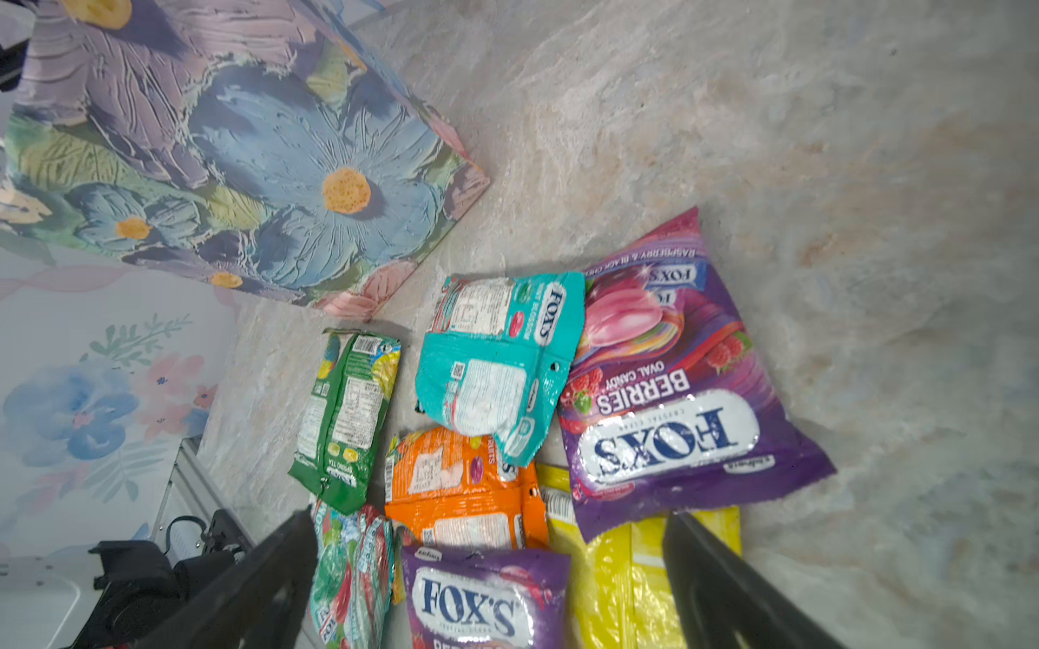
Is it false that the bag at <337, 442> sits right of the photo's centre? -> yes
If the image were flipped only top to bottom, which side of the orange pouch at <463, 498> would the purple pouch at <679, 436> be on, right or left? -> right
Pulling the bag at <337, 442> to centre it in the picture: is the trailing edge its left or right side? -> left
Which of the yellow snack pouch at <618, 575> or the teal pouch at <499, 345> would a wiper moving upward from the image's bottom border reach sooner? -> the yellow snack pouch
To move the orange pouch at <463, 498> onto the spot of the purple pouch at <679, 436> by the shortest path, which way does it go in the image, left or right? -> right
